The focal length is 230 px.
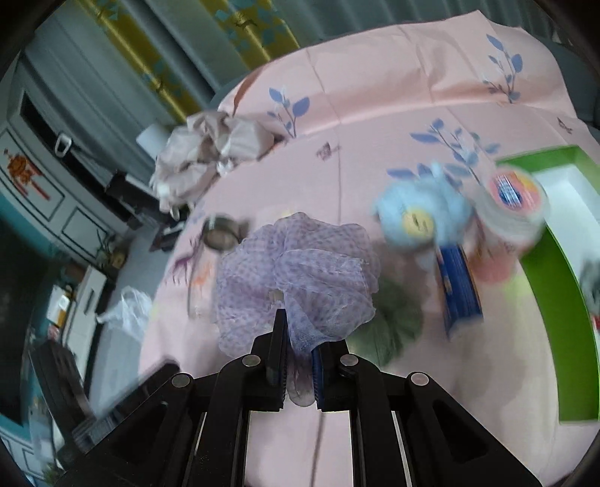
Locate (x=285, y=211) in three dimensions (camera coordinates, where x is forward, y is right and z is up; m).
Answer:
(0.371, -0.021, 0.072)

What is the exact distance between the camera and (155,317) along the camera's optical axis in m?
0.383

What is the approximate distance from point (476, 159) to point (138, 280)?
1864 millimetres

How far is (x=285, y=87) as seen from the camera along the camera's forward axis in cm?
45.6

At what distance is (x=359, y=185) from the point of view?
328 millimetres

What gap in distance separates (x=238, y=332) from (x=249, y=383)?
0.057m

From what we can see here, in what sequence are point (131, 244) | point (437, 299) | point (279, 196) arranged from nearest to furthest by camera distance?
point (437, 299), point (279, 196), point (131, 244)

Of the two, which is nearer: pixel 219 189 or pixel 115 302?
pixel 219 189

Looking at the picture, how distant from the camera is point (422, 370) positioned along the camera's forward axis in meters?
0.168

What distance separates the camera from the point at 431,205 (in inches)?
6.65

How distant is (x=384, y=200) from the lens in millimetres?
199

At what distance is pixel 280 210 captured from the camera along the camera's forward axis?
378 millimetres

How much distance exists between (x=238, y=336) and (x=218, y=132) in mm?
531

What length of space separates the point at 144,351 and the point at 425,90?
2.658 feet

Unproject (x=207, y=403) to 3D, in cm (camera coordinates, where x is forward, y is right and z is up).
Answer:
(6.1, -3.0, -4.9)

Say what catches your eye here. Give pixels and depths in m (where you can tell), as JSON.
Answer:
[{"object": "pink jar", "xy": [514, 202]}, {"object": "green tray", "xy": [554, 269]}, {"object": "blue box", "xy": [459, 292], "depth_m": 0.145}, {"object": "purple mesh bath puff", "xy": [296, 277]}, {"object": "light blue plush toy", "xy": [420, 217], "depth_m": 0.166}]

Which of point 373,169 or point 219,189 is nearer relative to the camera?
point 373,169

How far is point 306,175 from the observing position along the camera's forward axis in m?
0.400
